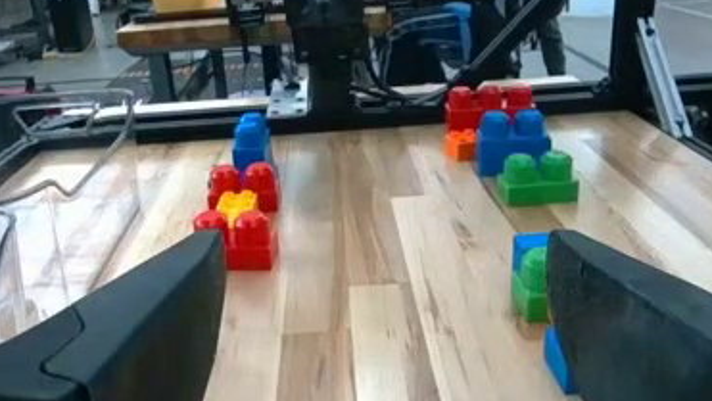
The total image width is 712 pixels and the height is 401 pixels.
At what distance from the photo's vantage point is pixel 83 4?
4.654m

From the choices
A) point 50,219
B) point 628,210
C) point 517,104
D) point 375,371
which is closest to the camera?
point 375,371

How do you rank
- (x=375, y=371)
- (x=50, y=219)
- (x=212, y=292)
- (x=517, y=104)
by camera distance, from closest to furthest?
(x=212, y=292), (x=375, y=371), (x=50, y=219), (x=517, y=104)

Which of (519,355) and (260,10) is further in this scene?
(260,10)

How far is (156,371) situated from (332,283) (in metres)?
0.374

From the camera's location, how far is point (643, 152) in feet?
2.078

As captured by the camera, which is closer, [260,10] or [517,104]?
[260,10]

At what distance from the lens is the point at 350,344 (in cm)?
38.5

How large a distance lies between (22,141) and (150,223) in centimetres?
29.7

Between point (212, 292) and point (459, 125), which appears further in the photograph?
point (459, 125)

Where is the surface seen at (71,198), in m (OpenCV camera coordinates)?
(-0.282, -0.002, 0.609)

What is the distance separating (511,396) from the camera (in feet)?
1.109

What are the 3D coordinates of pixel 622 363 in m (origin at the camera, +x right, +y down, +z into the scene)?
(0.036, 0.022, 0.087)

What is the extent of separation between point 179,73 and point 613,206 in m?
1.711

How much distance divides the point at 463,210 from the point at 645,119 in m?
0.317

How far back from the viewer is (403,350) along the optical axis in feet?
1.236

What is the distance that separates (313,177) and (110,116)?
0.350 meters

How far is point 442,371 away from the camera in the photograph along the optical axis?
0.358 meters

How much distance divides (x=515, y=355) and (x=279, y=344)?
5.52 inches

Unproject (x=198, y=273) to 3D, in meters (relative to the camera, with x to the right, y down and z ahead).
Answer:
(-0.022, 0.010, 0.088)

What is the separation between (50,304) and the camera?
1.442ft

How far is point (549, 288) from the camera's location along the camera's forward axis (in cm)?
10.9

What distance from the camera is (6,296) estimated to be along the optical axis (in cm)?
45.0
